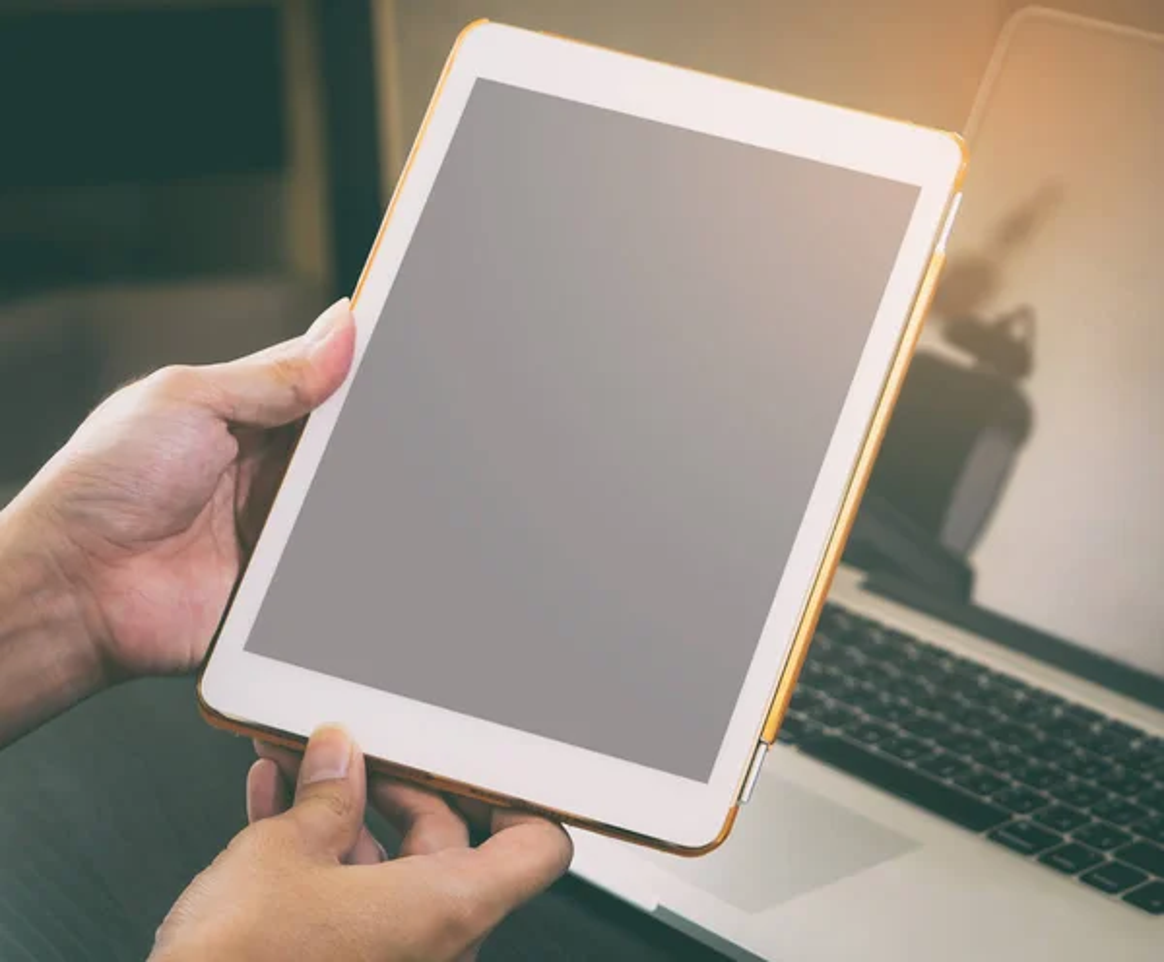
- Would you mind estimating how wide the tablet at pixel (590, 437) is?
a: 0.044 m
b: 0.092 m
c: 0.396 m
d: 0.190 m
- d: 0.190 m
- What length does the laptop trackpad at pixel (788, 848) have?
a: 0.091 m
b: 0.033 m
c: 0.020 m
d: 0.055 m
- a: 0.091 m
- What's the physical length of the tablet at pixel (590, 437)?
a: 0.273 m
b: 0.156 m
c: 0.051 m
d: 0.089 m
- a: 0.273 m
